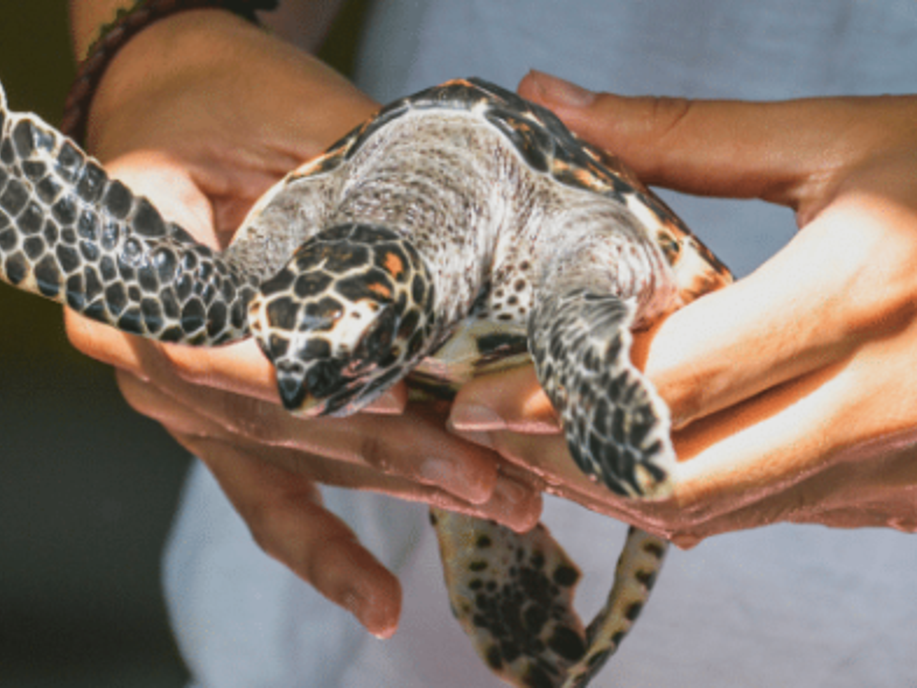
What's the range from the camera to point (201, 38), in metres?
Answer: 0.302 m.
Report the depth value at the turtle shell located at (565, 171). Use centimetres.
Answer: 24.9 cm.
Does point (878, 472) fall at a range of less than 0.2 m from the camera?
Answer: Nope.
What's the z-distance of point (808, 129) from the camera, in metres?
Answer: 0.244 m.
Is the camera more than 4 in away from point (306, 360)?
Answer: Yep.
